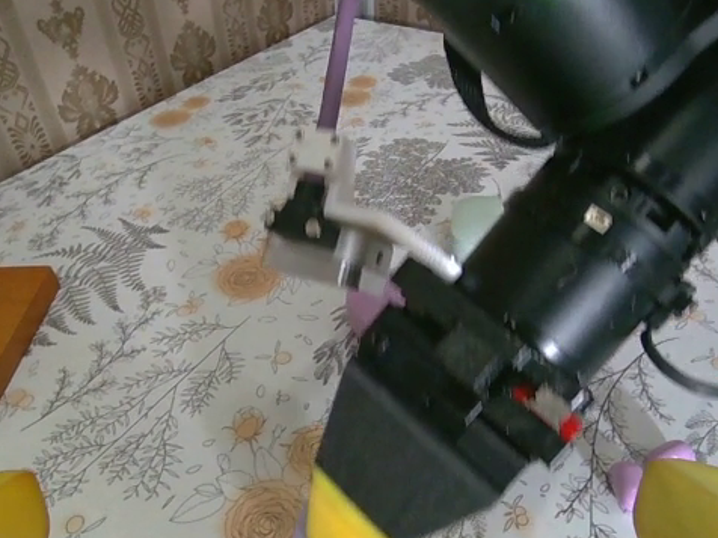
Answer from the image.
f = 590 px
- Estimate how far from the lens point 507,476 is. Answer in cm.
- roughly 16.3cm
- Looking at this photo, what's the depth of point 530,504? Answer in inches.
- roughly 10.4in
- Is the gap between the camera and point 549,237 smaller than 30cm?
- yep
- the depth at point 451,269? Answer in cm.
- roughly 18.7cm
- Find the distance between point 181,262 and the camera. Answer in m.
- roughly 0.403m
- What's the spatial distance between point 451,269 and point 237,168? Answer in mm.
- roughly 351mm
